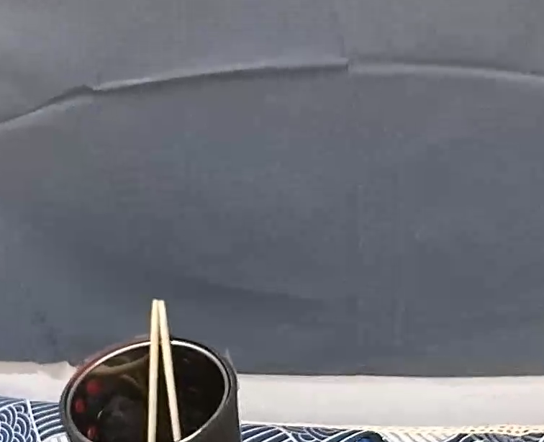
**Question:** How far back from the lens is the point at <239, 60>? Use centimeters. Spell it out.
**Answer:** Thirty-three centimetres.

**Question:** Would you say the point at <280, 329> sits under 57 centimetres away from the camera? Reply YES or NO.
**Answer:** YES.

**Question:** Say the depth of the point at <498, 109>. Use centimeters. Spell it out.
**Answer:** Thirty-two centimetres.

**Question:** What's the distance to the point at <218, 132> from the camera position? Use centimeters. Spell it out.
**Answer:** Thirty-six centimetres.

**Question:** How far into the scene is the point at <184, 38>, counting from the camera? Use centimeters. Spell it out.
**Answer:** Thirty-three centimetres.

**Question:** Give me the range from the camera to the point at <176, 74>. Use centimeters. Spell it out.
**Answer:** Thirty-four centimetres.

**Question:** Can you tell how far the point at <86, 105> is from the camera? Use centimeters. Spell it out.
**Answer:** Thirty-five centimetres.

